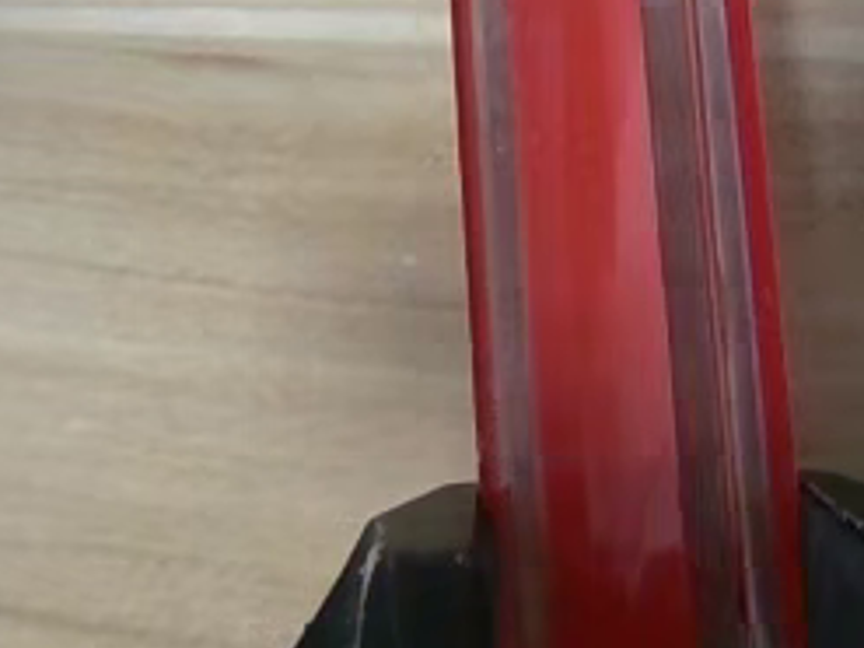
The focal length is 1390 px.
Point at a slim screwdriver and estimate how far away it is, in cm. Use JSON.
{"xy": [634, 362], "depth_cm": 9.6}
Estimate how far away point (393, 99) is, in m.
0.134
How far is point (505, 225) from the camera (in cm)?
10.2
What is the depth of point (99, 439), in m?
0.134
